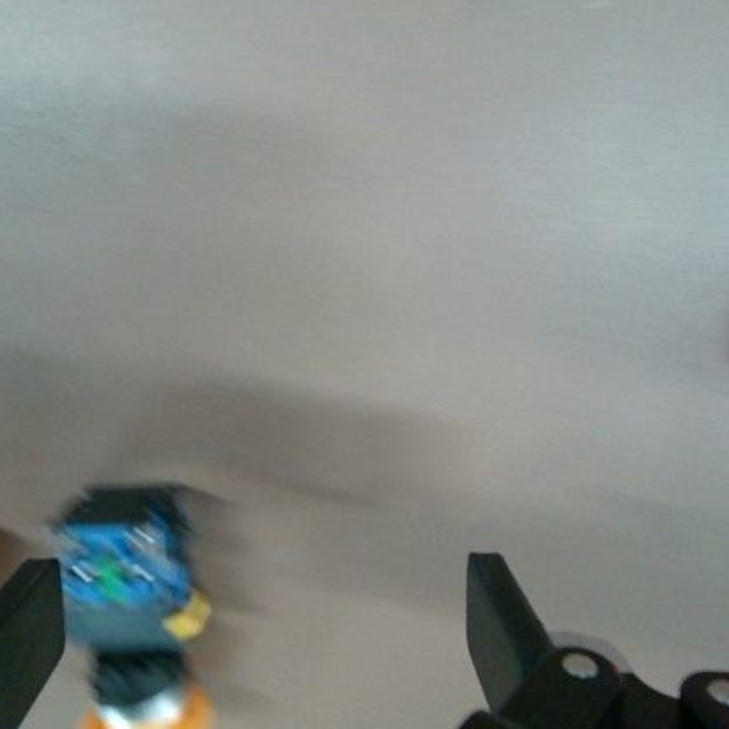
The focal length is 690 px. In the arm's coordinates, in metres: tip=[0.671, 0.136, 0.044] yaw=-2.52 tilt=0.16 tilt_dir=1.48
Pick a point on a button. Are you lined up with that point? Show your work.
Button: pixel (126, 574)
Going straight down, the gripper lands at: (295, 476)
Gap right in the picture ≈ -0.046 m
Gap up in the picture ≈ -0.019 m
Picture right, in the arm's axes = (cos(yaw), sin(yaw)) = (cos(-2.52), sin(-2.52)) = (-0.813, -0.582)
Picture up, in the arm's axes = (-sin(yaw), cos(yaw)) = (0.582, -0.813)
Move = gap right · picture right + gap up · picture up = -0.046 · (-0.813, -0.582) + (-0.019) · (0.582, -0.813) = (0.026, 0.042) m
New position = tip + move = (0.671, 0.136) + (0.026, 0.042) = (0.697, 0.178) m
Length of the move = √(0.026² + 0.042²) = 0.049 m
Lined up (within 0.02 m)? 0.049 ≥ 0.02, so no
